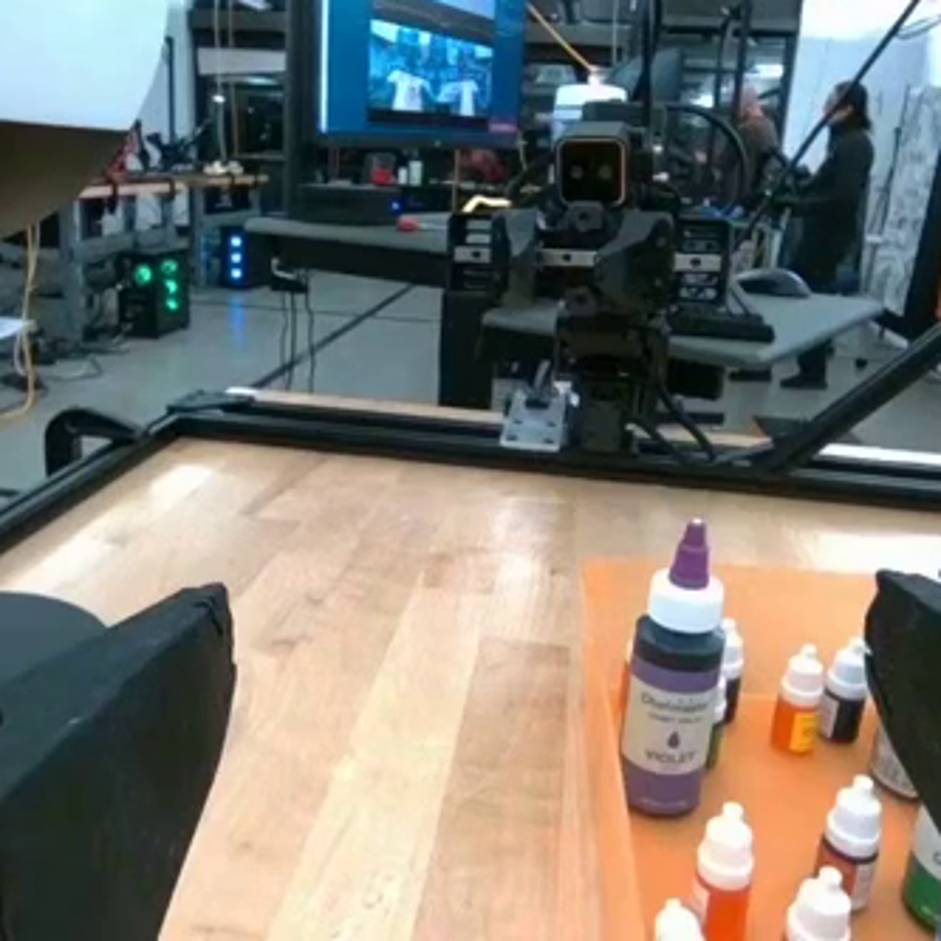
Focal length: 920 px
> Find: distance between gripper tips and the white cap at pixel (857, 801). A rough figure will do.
About 266 millimeters.
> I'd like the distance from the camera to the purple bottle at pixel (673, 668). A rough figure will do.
About 348 millimeters.
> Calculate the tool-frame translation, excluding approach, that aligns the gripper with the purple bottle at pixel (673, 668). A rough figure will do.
Right 70 millimeters / down 144 millimeters.
